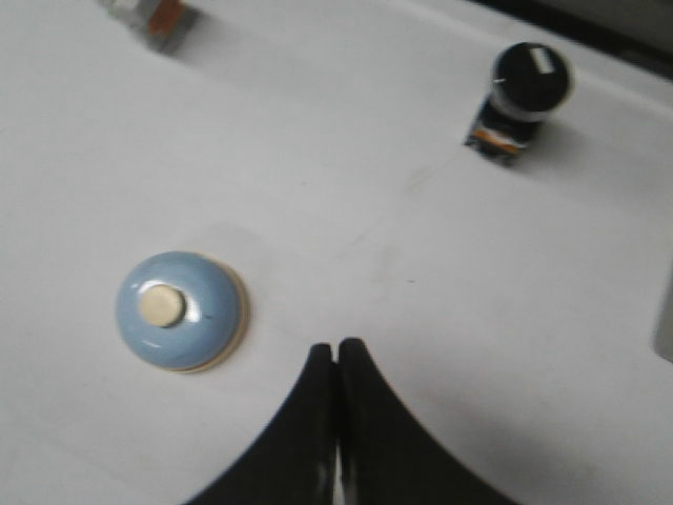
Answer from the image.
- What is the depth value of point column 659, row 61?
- 31.2 cm
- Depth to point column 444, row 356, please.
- 27.4 cm
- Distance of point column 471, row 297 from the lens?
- 28.1 cm
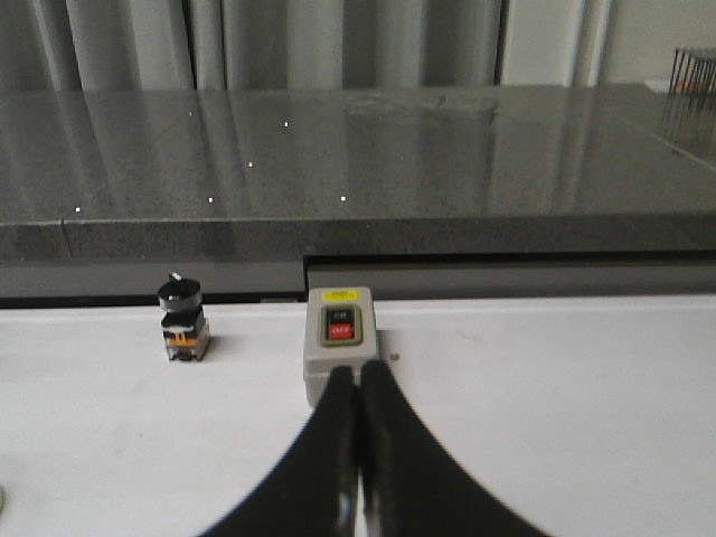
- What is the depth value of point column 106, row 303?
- 57.7 cm
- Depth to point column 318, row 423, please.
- 8.8 cm
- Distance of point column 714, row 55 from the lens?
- 101.0 cm
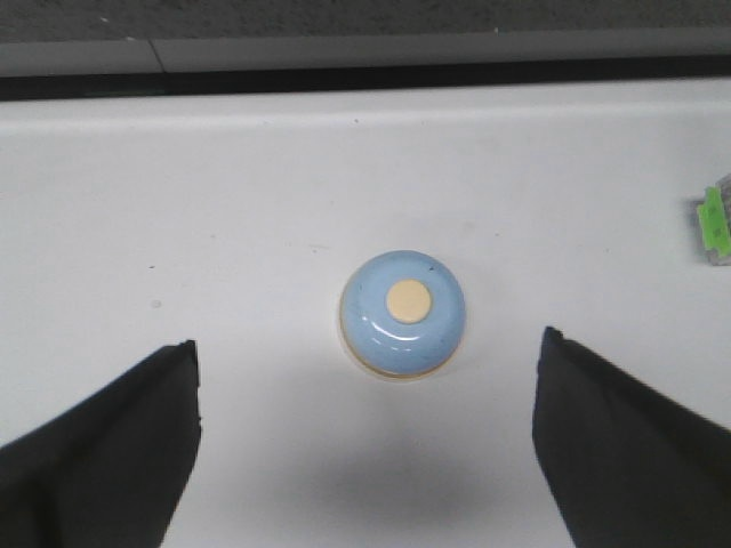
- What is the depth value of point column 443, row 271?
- 26.1 cm
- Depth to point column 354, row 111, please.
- 31.8 cm
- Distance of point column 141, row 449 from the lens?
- 8.6 cm
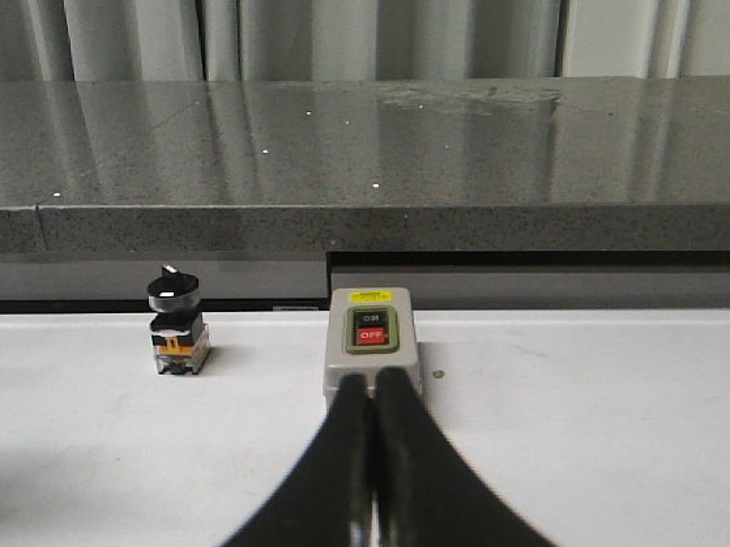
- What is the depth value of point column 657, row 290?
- 54.1 cm
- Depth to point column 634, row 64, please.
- 106.0 cm
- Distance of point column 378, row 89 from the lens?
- 99.4 cm
